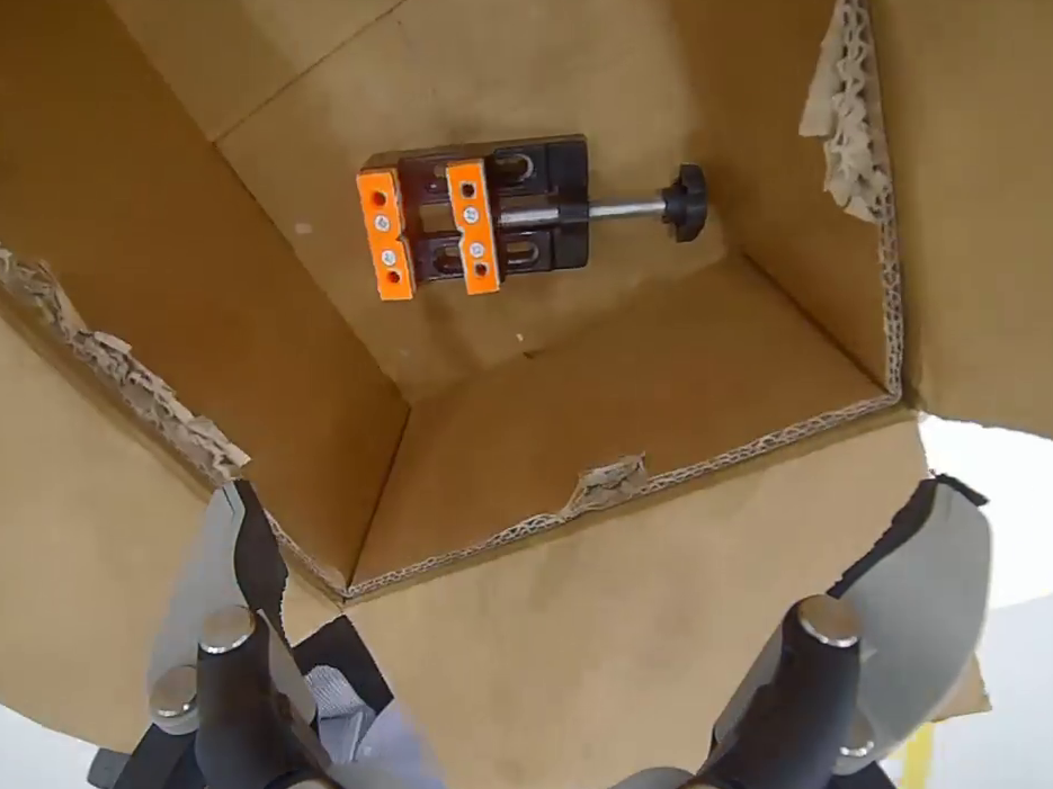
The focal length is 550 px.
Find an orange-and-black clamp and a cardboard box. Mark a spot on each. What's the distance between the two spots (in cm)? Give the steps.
Orange-and-black clamp: at (490, 213), depth ≈ 24.5 cm
Cardboard box: at (300, 2), depth ≈ 23.5 cm
Offset across the image ≈ 12.9 cm
Depth offset = 24.5 − 23.5 = 1.0 cm
Distance = √(offset across the image² + depth offset²) = √(12.9² + 1.0²) = 12.9 cm
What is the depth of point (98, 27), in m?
0.221
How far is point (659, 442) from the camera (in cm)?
20.6
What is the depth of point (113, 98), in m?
0.216
